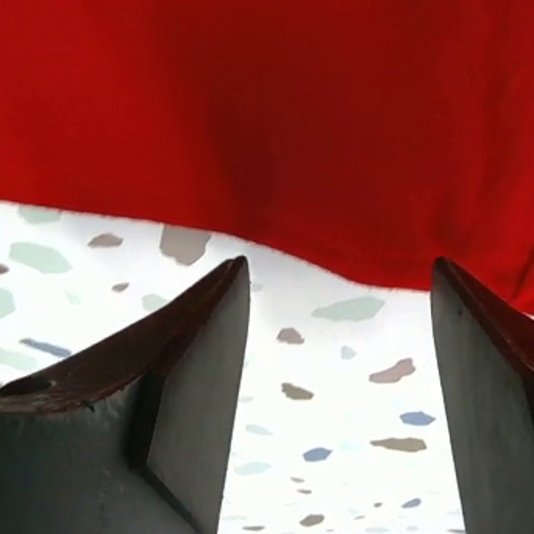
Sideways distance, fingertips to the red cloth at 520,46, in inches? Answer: 1.4in right
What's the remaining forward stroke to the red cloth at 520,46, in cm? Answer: ~2.0cm
